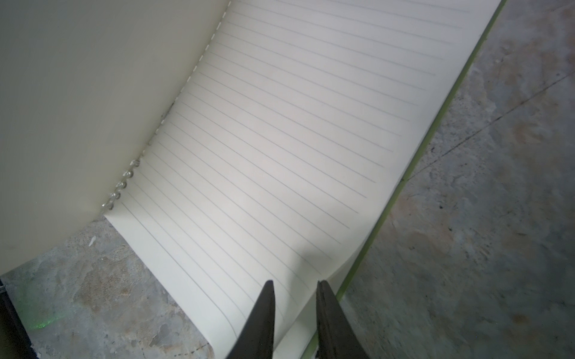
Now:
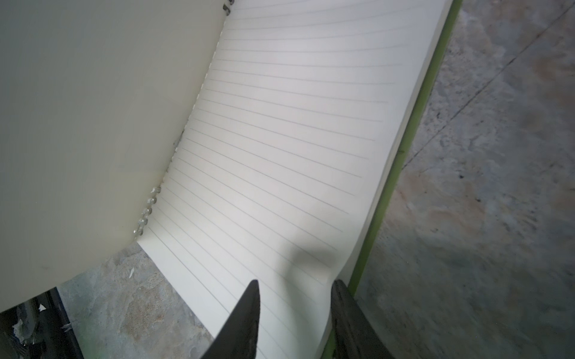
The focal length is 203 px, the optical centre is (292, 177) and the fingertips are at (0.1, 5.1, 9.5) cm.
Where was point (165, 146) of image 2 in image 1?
[152, 118]
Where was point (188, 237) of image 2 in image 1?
[170, 220]
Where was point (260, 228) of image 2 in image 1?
[256, 226]
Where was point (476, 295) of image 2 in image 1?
[434, 304]
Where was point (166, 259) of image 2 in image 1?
[139, 236]
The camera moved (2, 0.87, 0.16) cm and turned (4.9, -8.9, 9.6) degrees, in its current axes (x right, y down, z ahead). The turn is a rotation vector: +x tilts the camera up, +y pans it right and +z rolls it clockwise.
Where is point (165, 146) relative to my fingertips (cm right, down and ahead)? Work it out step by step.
Match in image 1: (152, 118)
Lens distortion: small
With the camera's turn undone = (152, 118) rotated by (-4.9, 8.9, -9.6) degrees = (190, 160)
Parallax in x = 190 − 165 = 25 px
Pixels from centre = 190 − 292 = -102 px
Depth = (focal length × move right − pixels from centre × move ahead) ÷ parallax = (203 × 2 − (-102) × 0.16) ÷ 25 = (406 − (-16.32)) ÷ 25 = 422.32 ÷ 25 = 16.9 cm
Right of the camera ≈ -10.6 cm
Down from the camera ≈ -2.4 cm
From the fingertips = (right, down, depth) − fingertips = (-10.6, -2.4, 16.9) − (0.1, 5.1, 9.5) = (-10.7, -7.5, 7.4) cm
Between the fingers? no
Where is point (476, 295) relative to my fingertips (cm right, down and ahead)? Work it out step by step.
Match in image 1: (434, 304)
Lens distortion: small
With the camera's turn undone = (434, 304) rotated by (-4.9, 8.9, -9.6) degrees = (525, 317)
Parallax in x = 525 − 476 = 49 px
Pixels from centre = 525 − 292 = 233 px
Depth = (focal length × move right − pixels from centre × move ahead) ÷ parallax = (203 × 2 − 233 × 0.16) ÷ 49 = (406 − 37.28) ÷ 49 = 368.72 ÷ 49 = 7.5 cm
Right of the camera ≈ 6.9 cm
Down from the camera ≈ 4.1 cm
From the fingertips = (right, down, depth) − fingertips = (6.9, 4.1, 7.5) − (0.1, 5.1, 9.5) = (6.8, -1.0, -2.0) cm
Between the fingers? no
